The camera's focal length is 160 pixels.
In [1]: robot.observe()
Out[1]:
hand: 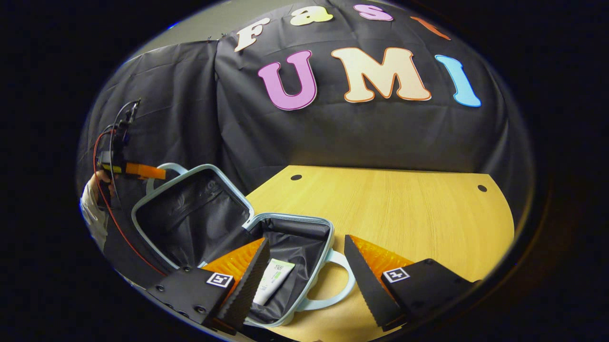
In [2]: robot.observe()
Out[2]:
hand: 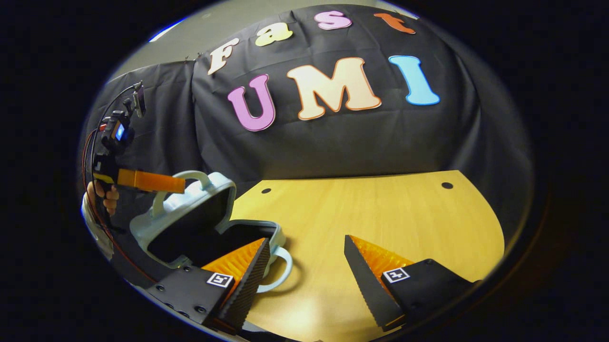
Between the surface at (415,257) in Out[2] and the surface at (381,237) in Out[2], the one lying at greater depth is the surface at (381,237) in Out[2].
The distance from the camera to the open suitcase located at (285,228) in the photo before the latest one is thirty-nine centimetres.
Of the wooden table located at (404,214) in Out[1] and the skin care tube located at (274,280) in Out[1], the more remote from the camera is the wooden table.
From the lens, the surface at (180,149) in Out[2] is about seventy-five centimetres away.
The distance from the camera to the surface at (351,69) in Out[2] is fifty-one centimetres.
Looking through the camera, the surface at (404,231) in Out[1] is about thirty-three centimetres away.
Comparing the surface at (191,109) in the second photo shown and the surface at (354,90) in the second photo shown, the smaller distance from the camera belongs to the surface at (354,90) in the second photo shown.
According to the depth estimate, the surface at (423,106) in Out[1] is forty-three centimetres from the camera.
